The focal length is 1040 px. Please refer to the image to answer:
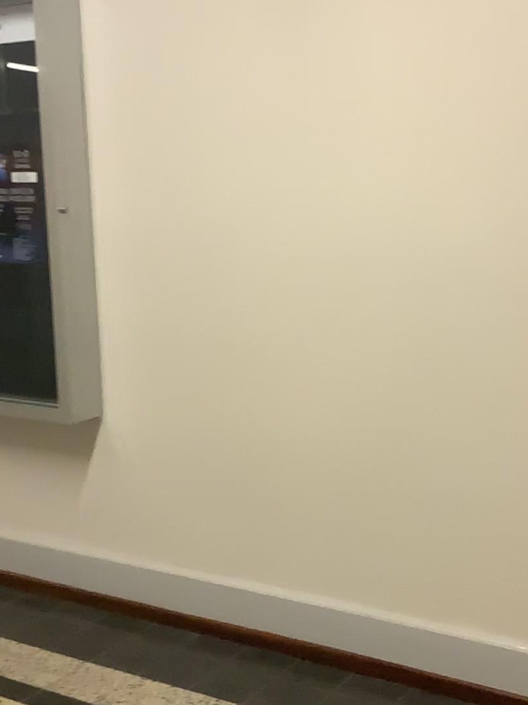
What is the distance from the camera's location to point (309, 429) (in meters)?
3.30

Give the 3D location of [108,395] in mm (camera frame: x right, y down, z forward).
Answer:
(-553, 154, 3748)

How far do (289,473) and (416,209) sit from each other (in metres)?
0.96

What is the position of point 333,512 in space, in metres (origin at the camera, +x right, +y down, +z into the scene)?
(0.22, 0.51, 3.30)

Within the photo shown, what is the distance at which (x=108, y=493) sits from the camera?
151 inches

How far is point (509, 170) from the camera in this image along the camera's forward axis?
282 cm

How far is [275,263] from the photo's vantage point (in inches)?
129

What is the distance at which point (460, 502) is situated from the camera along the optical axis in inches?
120

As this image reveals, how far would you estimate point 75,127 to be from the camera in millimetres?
3636

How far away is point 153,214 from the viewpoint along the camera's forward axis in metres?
3.52

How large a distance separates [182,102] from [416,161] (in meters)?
0.86

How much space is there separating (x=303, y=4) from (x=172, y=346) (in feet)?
3.92

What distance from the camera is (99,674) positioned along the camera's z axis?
10.9ft

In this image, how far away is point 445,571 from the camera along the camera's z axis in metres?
3.11

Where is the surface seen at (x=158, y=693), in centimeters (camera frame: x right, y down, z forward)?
(-32, 104, 318)
